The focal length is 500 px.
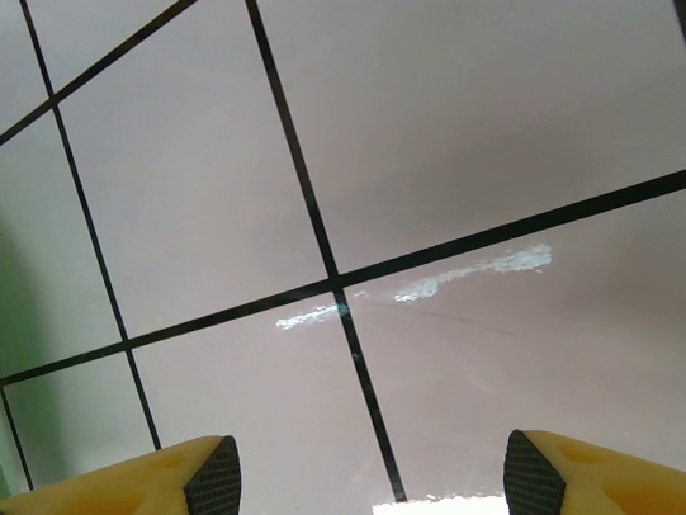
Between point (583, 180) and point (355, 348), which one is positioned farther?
point (355, 348)

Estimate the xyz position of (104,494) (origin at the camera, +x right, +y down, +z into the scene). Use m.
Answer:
(-0.034, 0.034, 0.071)

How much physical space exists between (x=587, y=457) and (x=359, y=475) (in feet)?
0.304

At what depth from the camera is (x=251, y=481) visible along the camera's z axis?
0.175m

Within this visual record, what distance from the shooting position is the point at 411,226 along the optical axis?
136 millimetres

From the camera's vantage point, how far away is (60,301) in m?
0.216

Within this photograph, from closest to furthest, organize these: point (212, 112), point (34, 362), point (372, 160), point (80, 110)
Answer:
point (372, 160) → point (212, 112) → point (80, 110) → point (34, 362)

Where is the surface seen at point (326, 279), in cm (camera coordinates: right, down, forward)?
(-0.5, 0.7, 15.1)

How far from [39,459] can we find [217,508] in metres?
0.206

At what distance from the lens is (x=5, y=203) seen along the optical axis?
0.741 ft

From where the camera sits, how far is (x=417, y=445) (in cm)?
14.2

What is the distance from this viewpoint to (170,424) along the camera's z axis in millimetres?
191

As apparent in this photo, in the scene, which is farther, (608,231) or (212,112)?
(212,112)

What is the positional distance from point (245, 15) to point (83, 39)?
0.076 m

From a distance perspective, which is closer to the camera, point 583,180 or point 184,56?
point 583,180

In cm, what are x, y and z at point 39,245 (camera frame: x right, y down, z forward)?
(-13.0, -0.5, 21.8)

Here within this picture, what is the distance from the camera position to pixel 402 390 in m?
0.143

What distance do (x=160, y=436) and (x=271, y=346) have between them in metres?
0.071

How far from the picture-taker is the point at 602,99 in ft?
0.364

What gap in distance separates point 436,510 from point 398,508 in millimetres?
12

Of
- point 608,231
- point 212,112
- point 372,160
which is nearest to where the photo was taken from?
point 608,231

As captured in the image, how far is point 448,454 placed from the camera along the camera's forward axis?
138 millimetres

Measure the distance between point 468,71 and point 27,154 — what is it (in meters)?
0.186
